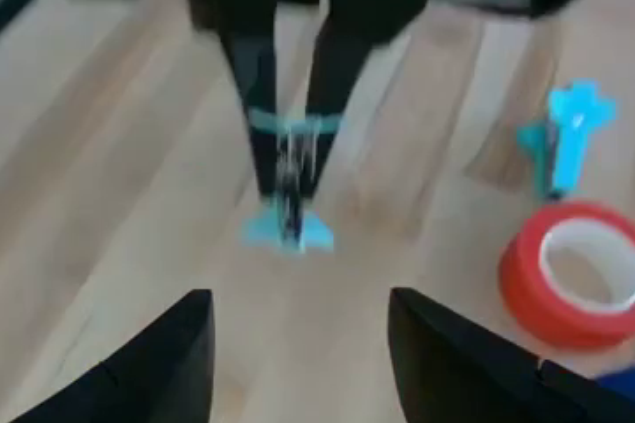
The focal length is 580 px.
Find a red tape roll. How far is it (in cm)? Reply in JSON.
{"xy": [574, 321], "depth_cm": 22.6}
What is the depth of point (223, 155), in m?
0.300
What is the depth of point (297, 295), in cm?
25.8
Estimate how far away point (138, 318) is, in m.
0.253
